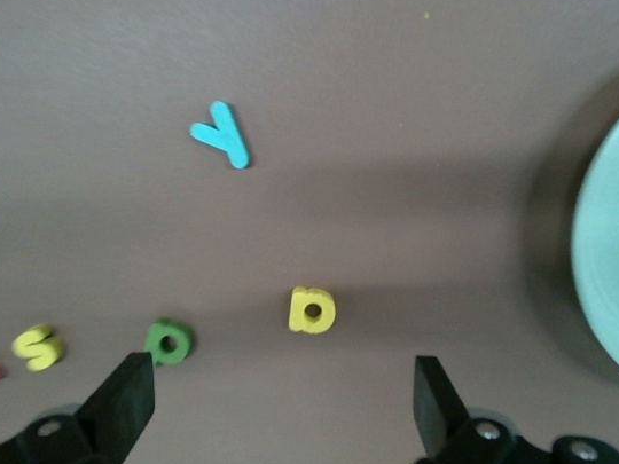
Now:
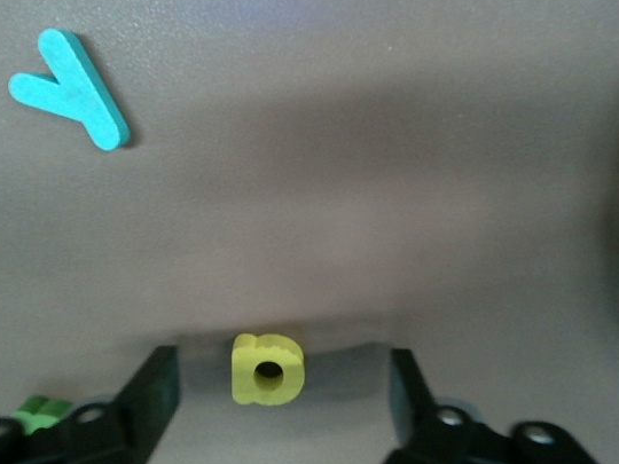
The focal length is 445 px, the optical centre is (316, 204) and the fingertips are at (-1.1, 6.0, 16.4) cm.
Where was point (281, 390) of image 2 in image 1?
[320, 322]
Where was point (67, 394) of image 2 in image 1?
[185, 317]
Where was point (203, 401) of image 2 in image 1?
[268, 330]
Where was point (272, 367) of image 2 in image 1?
[315, 307]
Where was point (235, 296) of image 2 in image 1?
[297, 261]
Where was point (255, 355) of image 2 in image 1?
[305, 299]
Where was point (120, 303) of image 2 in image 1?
[227, 261]
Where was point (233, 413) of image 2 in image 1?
[286, 338]
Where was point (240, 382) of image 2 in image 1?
[294, 315]
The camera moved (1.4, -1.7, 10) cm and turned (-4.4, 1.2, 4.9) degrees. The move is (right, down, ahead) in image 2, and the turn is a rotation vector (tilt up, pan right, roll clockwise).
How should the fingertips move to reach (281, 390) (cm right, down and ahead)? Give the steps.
Same point in image 1: (320, 322)
Lens distortion: small
Corrected for the turn = (320, 322) rotated by (4.4, -1.2, -4.9) degrees = (319, 286)
Parallax in y = 286 - 390 = -104 px
Pixels from centre = 286 - 204 = 82 px
Depth = (focal length * move down - pixels from centre * move ahead) / parallax = (445 * (-1.7) - 82 * 10) / (-104) = (-756.5 - 820) / (-104) = -1576.5 / (-104) = 15.2 cm
Right of the camera = (x - centre x) * depth / focal length = (281 - 316) * 15.2 / 445 = -1.2 cm
Down from the camera = (y - centre y) * depth / focal length = (390 - 204) * 15.2 / 445 = 6.4 cm
From the fingertips = (right, down, depth) - fingertips = (-1.2, 6.4, 15.2) - (-1.1, 6.0, 16.4) = (-0.1, 0.4, -1.2) cm
Would closing now pinch that exact spot? yes
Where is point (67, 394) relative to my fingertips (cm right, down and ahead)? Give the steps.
Same point in image 1: (185, 317)
Lens distortion: small
Corrected for the turn = (185, 317) rotated by (4.4, -1.2, -4.9) degrees = (186, 293)
Parallax in x = 186 - 67 = 119 px
Pixels from centre = 186 - 316 = -130 px
Depth = (focal length * move right - pixels from centre * move ahead) / parallax = (445 * 1.4 - (-130) * 10) / 119 = (623 - (-1300)) / 119 = 1923 / 119 = 16.2 cm
Right of the camera ~ -9.3 cm
Down from the camera ~ 7.0 cm
From the fingertips = (right, down, depth) - fingertips = (-9.3, 7.0, 16.2) - (-1.1, 6.0, 16.4) = (-8.2, 1.0, -0.2) cm
Would closing now pinch that exact spot? no
